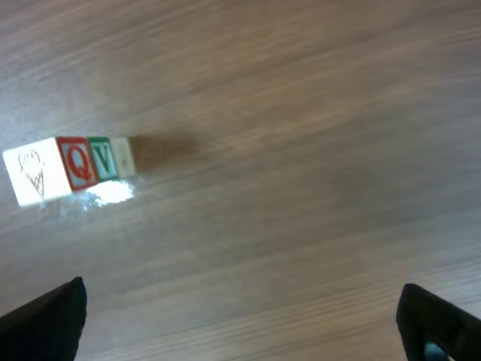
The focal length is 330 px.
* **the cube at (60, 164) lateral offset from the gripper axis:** 8.9 cm left
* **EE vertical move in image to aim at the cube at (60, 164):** up
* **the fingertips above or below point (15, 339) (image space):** above
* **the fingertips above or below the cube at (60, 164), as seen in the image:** below
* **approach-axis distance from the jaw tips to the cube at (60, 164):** 7.5 cm
